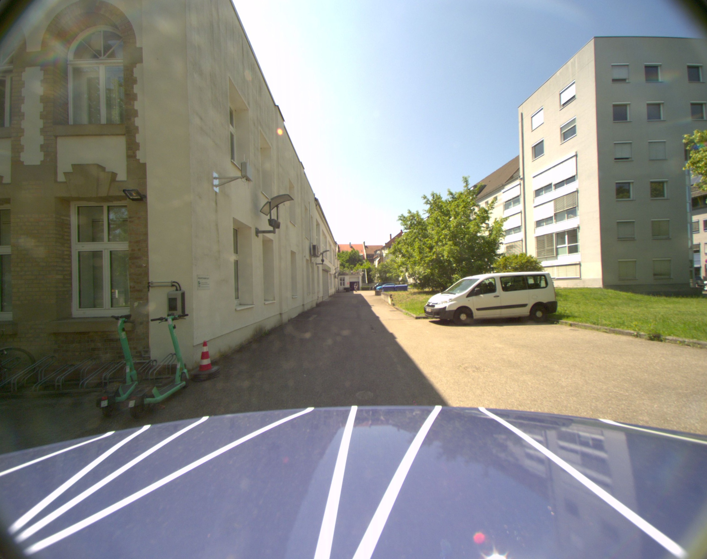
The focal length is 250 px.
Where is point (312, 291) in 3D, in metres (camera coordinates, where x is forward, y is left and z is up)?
(18.86, 3.17, -0.66)

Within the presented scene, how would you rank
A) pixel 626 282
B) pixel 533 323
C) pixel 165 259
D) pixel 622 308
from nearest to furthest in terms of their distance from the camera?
pixel 165 259
pixel 533 323
pixel 622 308
pixel 626 282

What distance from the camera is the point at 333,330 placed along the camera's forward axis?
9160mm

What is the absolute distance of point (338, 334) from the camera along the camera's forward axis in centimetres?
857

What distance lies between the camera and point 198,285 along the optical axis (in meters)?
4.72

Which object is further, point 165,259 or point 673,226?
point 673,226

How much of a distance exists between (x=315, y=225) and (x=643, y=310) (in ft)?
63.5

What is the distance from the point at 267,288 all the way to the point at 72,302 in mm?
4884

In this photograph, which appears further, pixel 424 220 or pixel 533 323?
pixel 424 220

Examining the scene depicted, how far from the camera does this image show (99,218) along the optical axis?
5196 millimetres

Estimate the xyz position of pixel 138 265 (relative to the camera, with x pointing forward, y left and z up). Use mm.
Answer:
(4526, 3934, 308)

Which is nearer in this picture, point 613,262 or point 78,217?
point 78,217

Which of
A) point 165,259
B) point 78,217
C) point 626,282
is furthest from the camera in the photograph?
point 626,282

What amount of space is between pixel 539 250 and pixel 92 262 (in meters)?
31.1

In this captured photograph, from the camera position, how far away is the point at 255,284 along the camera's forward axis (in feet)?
24.6

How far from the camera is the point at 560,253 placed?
22752 mm

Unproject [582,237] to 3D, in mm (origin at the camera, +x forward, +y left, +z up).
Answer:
(20676, -18948, 3710)

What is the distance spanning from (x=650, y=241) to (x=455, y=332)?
75.3ft

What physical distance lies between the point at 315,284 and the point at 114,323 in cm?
1437

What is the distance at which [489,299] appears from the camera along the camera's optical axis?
904 cm

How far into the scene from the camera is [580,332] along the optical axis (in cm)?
791

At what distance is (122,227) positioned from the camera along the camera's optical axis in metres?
4.50

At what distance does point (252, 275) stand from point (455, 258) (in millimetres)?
13125
